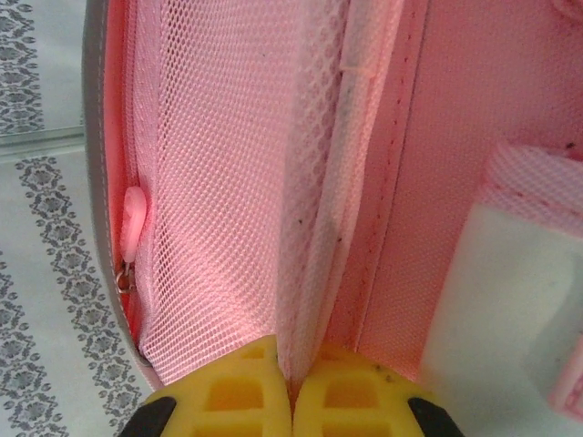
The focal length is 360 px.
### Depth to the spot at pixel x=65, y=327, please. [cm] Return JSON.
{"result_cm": 69.0}

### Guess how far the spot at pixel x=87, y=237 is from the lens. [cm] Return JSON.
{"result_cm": 73.9}

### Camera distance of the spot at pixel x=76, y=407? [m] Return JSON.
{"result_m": 0.674}

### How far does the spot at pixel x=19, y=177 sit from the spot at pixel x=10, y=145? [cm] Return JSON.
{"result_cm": 6.3}

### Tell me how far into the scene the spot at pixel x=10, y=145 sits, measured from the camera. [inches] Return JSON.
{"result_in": 26.7}

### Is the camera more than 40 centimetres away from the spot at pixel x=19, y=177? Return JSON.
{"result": true}

